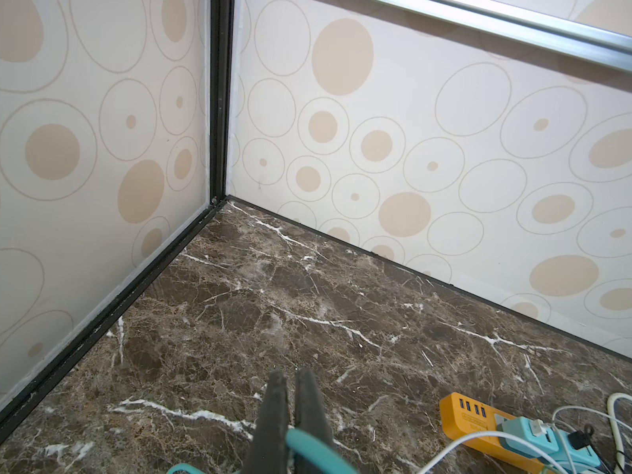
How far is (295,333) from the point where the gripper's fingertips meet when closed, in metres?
0.351

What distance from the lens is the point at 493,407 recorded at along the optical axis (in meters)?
0.447

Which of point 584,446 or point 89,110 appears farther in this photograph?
point 584,446

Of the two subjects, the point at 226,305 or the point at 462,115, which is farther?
the point at 462,115

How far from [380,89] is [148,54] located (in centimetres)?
36.8

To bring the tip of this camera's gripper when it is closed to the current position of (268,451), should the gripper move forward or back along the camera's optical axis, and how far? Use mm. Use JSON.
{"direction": "back", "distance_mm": 33}

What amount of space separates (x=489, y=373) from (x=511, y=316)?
18.1 cm

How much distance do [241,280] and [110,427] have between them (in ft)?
0.826

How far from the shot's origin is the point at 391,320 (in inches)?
20.12

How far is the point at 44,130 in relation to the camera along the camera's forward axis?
0.247 m

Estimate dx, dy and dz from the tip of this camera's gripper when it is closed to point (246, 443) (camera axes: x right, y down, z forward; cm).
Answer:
(-7.4, 18.1, 21.7)

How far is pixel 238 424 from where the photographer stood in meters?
0.321

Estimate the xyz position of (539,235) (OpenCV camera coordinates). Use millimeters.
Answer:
(431, -3, 566)

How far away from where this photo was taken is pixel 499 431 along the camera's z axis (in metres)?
0.384

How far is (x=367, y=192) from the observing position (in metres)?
0.592

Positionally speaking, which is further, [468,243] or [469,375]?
[468,243]

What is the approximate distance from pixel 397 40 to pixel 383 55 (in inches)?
1.03

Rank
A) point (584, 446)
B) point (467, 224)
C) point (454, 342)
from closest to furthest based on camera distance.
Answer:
1. point (584, 446)
2. point (454, 342)
3. point (467, 224)

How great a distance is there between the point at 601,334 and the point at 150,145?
0.982m

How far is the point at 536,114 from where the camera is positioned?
0.456 metres

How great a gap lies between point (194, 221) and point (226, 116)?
0.778 ft

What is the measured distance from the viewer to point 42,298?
30.1cm

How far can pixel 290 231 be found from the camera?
0.605 m

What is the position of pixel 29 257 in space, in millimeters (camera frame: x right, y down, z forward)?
(-331, 22, 271)

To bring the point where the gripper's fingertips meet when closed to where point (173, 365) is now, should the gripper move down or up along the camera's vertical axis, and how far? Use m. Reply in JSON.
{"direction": "down", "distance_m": 0.114}

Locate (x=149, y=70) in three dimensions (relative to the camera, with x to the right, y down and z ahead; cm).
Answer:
(-23.8, -22.2, 35.3)

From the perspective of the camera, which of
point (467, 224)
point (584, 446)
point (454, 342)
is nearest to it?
point (584, 446)
